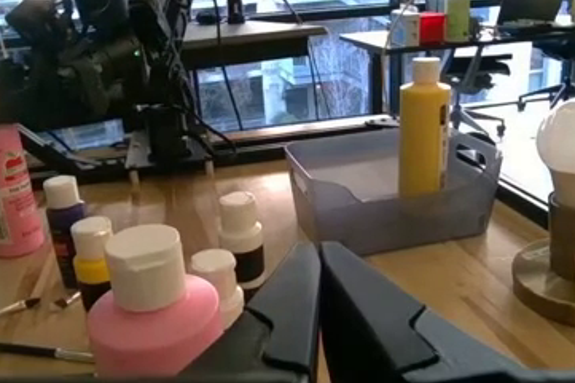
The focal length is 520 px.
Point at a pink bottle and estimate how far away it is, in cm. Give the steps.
Location: (155, 318)
Opposite edges: (97, 300), (217, 300)
Span in the image = 217 - 97 = 120 px
Real span: about 4.5 cm
Distance = focal length * real span / span in the image = 520 * 4.5 / 120 = 19.5 cm
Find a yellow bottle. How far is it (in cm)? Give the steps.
Location: (422, 93)
Opposite edges: (423, 194), (426, 58)
Span in the image = sqrt((426 - 423)^2 + (194 - 58)^2) = 136 px
Real span: about 13.2 cm
Distance = focal length * real span / span in the image = 520 * 13.2 / 136 = 50.5 cm
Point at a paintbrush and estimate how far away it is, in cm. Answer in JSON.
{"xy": [23, 305], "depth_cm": 44.6}
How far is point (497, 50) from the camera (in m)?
3.391
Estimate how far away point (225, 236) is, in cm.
38.7
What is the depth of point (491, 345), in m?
0.363
